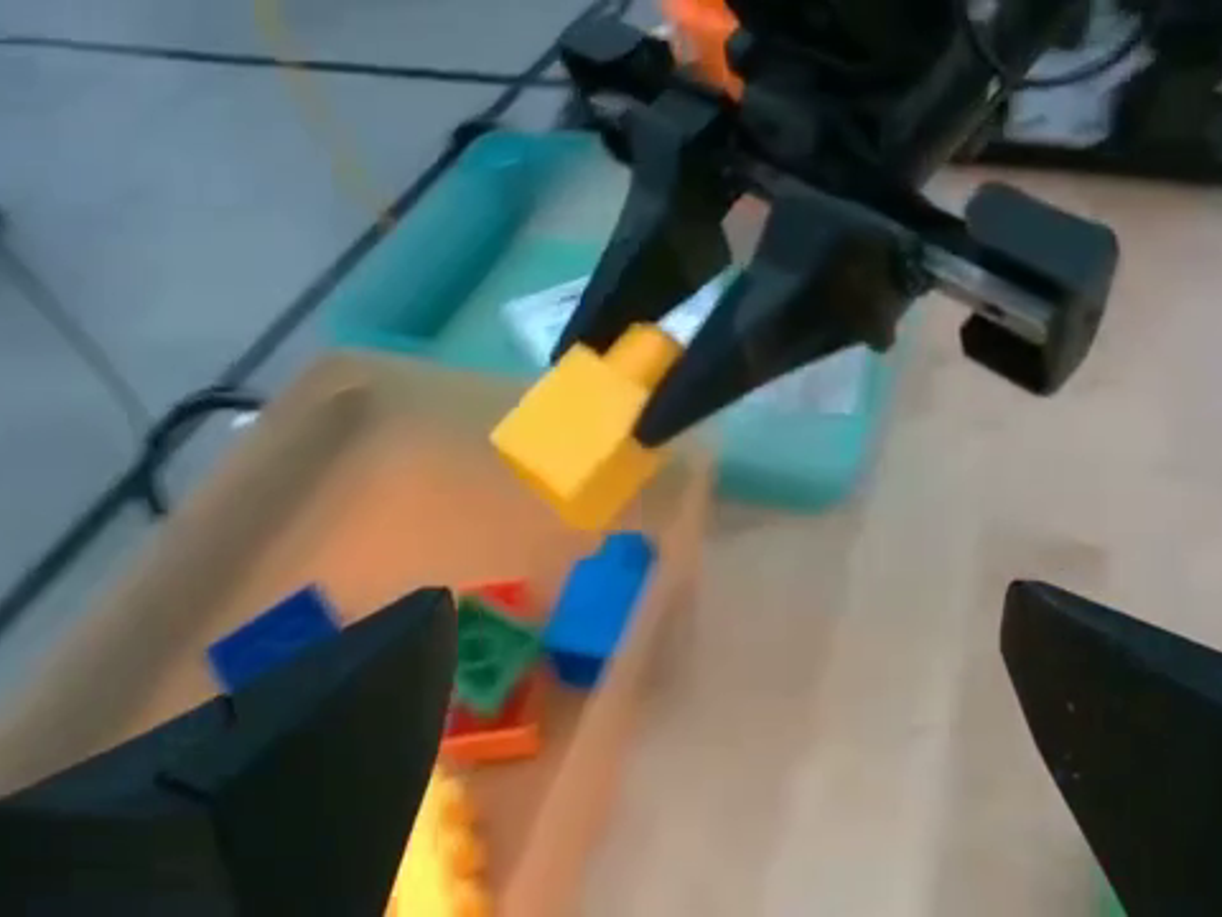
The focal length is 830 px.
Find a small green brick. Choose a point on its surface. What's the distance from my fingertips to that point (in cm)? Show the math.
Where the fingertips would meet: pixel (724, 611), depth ≈ 11.0 cm
Small green brick: pixel (497, 640), depth ≈ 28.6 cm
Ahead = object depth - fingertip depth = 28.6 - 11.0 = 17.6 cm
Right of the fingertips ≈ -6.2 cm
Down from the fingertips ≈ 4.1 cm
Distance = √(ahead² + right² + down²) = √(17.6² + (-6.2)² + 4.1²) = 19.1 cm
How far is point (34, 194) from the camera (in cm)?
243.7
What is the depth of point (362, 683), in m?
0.080
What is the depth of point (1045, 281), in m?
0.189
